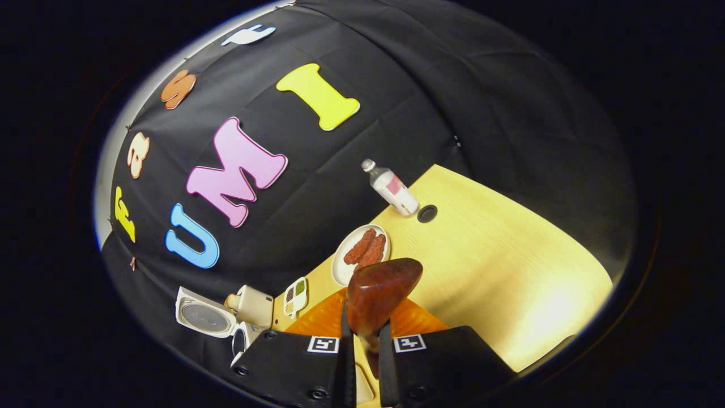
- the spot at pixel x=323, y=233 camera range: 0.693 meters
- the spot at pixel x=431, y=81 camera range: 0.491 meters
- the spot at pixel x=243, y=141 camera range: 0.484 meters
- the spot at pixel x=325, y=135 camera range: 0.562 meters
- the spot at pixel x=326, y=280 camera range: 0.518 meters
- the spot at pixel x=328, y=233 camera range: 0.699 meters
